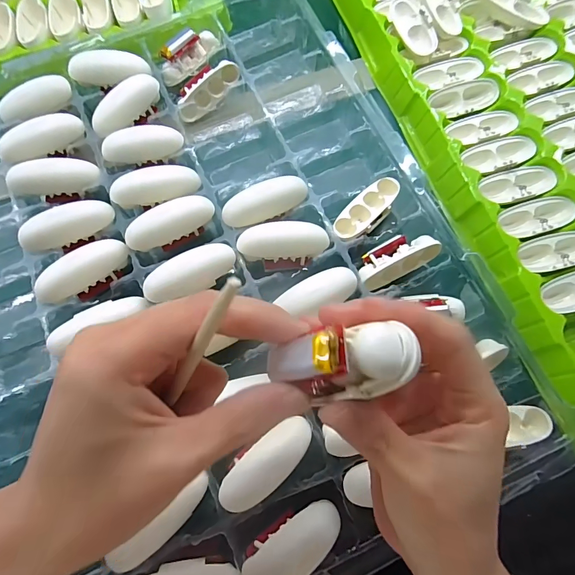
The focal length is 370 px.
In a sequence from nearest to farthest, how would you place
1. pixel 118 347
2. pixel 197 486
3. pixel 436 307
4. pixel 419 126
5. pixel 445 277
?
pixel 118 347 < pixel 197 486 < pixel 436 307 < pixel 445 277 < pixel 419 126

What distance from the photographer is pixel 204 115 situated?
0.340 m

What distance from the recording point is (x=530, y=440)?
23.1 centimetres

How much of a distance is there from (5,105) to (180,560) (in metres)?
0.371

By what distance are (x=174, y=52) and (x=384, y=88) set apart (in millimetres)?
196

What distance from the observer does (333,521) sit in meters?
0.219

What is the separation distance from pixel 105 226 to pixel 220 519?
0.219 metres

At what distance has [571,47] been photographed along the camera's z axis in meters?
0.338

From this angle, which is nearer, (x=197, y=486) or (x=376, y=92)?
(x=197, y=486)

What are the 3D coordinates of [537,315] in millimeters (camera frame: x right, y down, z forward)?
(173, 20, 255)

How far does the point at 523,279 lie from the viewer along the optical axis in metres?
0.262

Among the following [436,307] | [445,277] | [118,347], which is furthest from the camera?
[445,277]

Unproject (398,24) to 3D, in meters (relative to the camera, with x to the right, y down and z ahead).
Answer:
(0.103, -0.243, 0.341)

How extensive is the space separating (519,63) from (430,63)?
0.080m

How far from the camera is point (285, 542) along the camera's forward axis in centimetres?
20.9

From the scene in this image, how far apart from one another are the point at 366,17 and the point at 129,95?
240 mm

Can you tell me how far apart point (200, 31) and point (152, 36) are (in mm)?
45

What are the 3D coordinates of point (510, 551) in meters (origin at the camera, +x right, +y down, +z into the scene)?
(0.460, 0.547, 0.762)

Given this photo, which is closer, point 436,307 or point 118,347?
point 118,347

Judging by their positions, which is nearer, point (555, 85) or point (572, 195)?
point (572, 195)

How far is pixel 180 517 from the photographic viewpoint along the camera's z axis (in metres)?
0.228

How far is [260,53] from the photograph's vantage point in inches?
13.92

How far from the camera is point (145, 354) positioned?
0.384 feet
